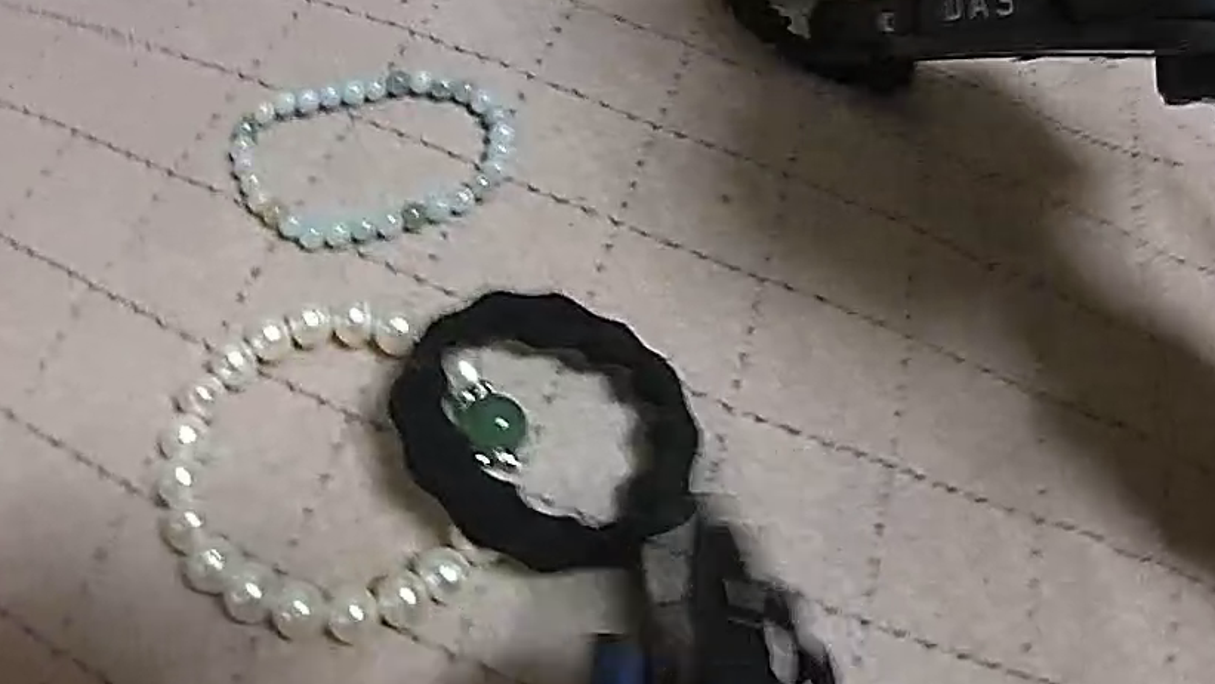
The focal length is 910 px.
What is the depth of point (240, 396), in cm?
15.9
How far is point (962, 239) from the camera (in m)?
0.21
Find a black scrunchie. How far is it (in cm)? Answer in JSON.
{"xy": [487, 508], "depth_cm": 14.7}
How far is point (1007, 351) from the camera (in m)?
0.20
